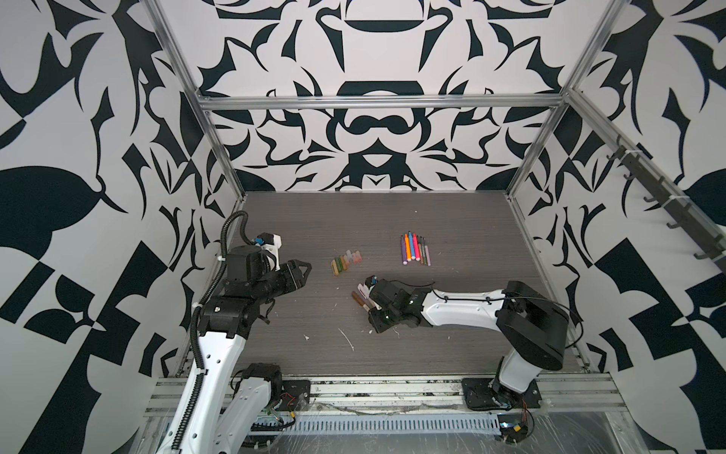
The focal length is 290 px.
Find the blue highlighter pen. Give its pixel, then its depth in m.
(413, 257), 1.019 m
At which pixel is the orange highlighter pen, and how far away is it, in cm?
(407, 255), 102.1 cm
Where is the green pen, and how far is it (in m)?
(423, 241), 1.059 m
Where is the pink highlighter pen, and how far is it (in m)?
(417, 257), 1.018 m
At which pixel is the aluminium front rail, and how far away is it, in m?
(326, 395), 0.764 m
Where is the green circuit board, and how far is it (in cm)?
(513, 426), 71.5 cm
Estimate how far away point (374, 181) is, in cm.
123.9
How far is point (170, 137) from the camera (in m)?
0.85
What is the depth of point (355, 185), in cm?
125.2
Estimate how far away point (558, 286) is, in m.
0.98
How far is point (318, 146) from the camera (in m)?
1.10
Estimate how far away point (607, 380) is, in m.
0.79
